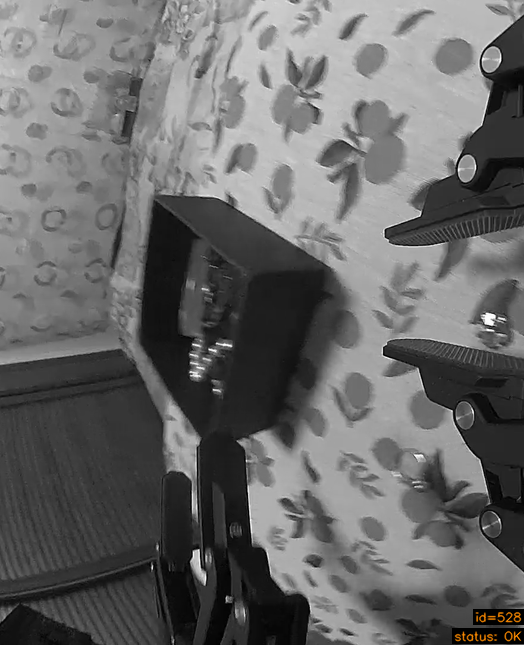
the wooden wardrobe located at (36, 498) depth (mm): 823
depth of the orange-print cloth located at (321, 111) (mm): 182
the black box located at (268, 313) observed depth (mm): 185
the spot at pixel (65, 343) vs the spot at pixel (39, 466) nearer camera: spot at pixel (39, 466)
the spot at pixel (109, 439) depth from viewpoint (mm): 1108
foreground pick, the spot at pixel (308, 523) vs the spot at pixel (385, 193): spot at pixel (385, 193)
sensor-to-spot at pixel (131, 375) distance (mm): 1422
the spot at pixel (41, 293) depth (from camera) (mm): 1888
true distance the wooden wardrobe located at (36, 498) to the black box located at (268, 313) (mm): 1057
